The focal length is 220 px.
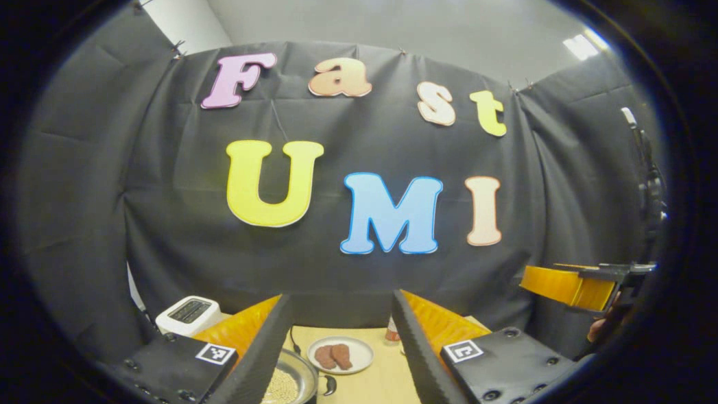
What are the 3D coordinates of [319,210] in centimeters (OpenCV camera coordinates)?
(-12.7, 3.0, 69.4)

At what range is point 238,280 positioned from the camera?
0.650 meters

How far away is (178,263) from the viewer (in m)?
0.598

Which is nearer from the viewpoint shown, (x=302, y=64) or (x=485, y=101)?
(x=302, y=64)

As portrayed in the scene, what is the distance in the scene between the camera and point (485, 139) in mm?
829

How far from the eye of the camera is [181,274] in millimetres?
604

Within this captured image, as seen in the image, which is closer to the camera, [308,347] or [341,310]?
[308,347]

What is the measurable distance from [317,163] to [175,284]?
32.01 inches

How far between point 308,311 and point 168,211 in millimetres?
675

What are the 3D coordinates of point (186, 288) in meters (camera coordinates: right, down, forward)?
(-0.678, 0.405, 0.612)

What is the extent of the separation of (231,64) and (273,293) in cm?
113.2

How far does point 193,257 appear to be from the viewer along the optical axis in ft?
2.003

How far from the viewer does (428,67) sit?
2.828 ft

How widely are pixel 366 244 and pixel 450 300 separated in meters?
0.456

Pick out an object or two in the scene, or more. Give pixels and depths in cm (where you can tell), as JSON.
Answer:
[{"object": "short dark handle", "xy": [329, 385]}, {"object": "round shiny metal pot", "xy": [293, 382]}, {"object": "pale wooden worktop", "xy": [372, 396]}, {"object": "white boxy toaster", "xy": [190, 313], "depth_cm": 40.0}]

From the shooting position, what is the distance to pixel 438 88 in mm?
848

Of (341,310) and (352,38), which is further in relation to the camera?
(352,38)

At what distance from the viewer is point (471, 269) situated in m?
0.753
